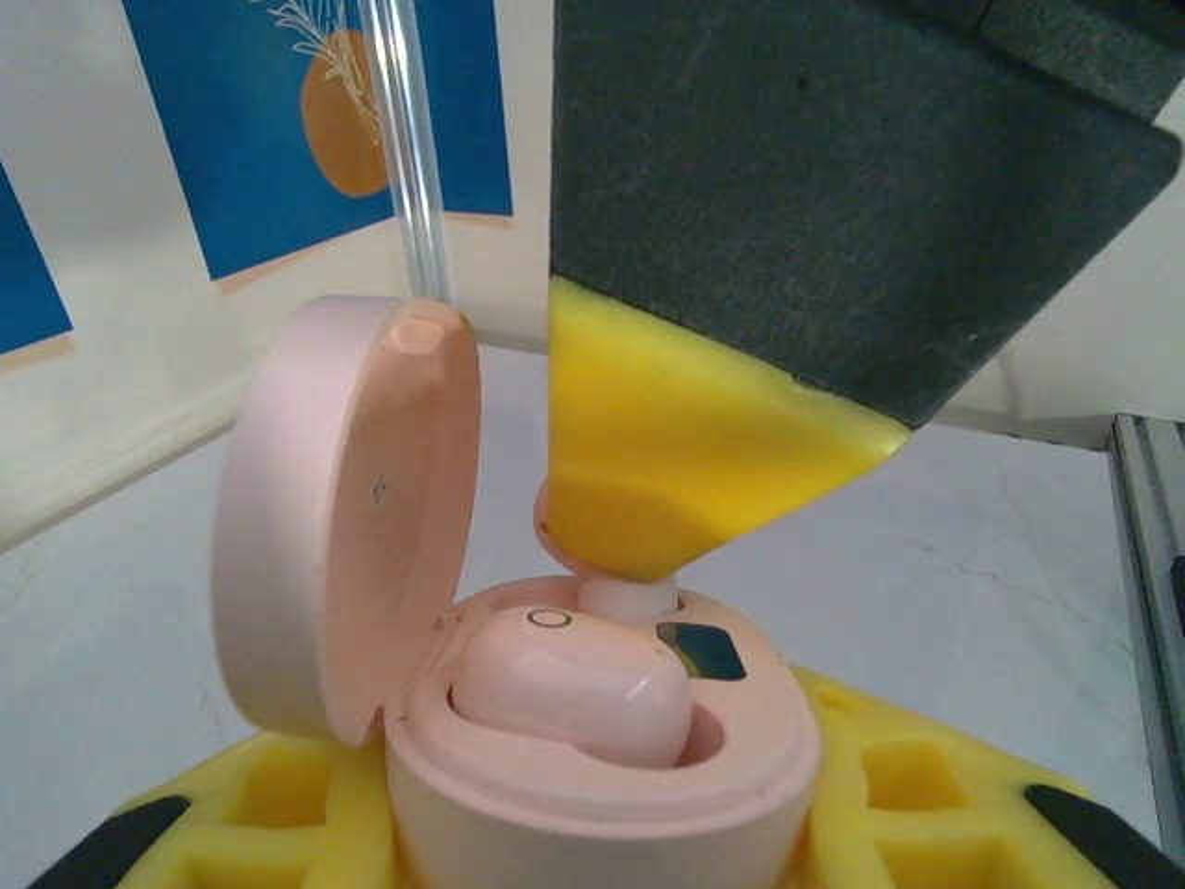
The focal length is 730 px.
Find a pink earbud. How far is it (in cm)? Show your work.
Location: (582, 680)
Opposite edges: (464, 650), (690, 714)
Span in the image = sqrt((690 - 464)**2 + (714 - 650)**2) = 235 px
True span ~ 2.0 cm
Depth = focal length * true span / span in the image = 730 * 2.0 / 235 = 6.2 cm
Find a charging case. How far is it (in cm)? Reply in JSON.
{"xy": [326, 421], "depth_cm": 5.0}
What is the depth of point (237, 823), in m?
0.062
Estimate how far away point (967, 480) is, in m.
0.548
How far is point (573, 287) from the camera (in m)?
0.062
